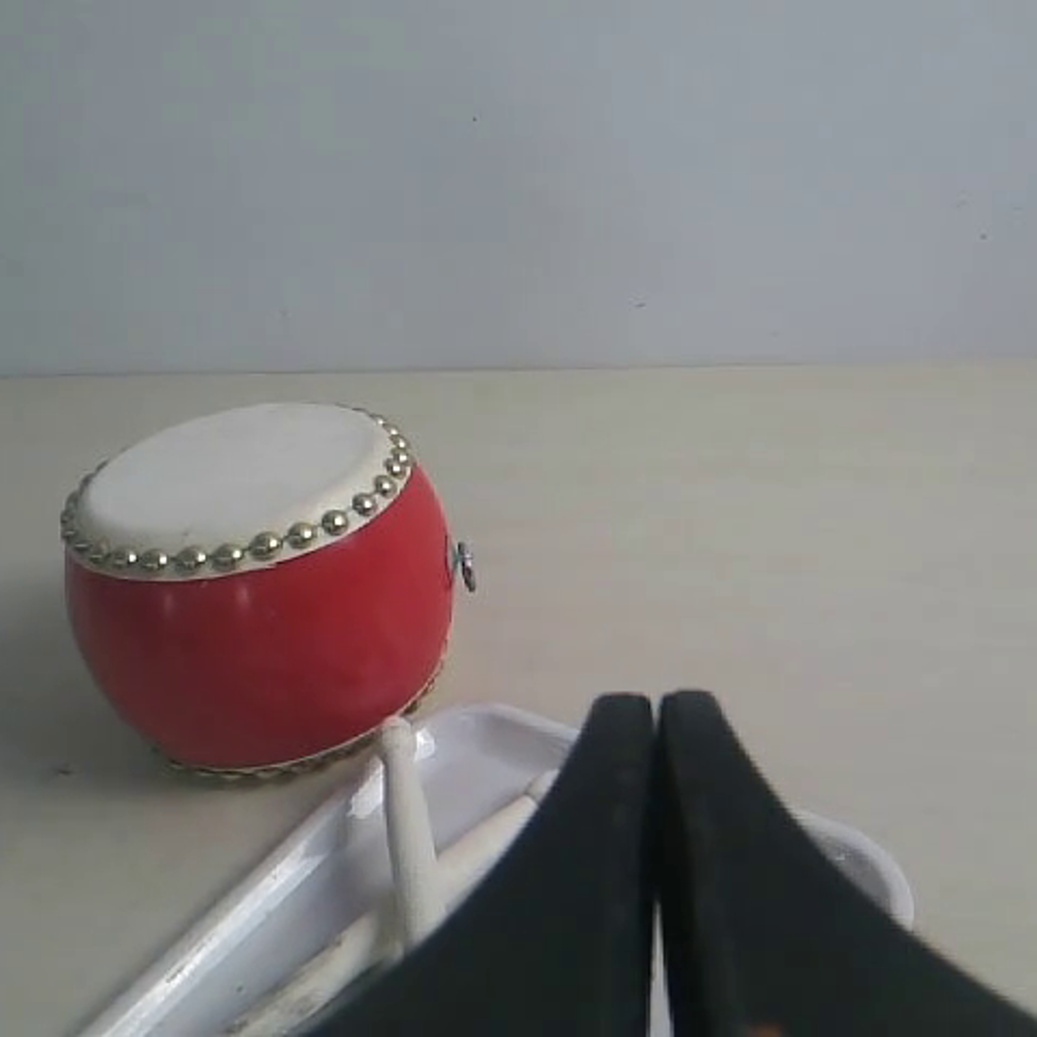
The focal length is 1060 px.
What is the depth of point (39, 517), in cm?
60.8
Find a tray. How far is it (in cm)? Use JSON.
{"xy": [217, 949], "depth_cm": 32.6}
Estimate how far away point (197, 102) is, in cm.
66.8
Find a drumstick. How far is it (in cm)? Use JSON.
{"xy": [405, 832], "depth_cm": 33.6}
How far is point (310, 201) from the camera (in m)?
0.69
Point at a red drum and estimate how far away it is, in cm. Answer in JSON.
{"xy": [256, 584], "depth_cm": 35.4}
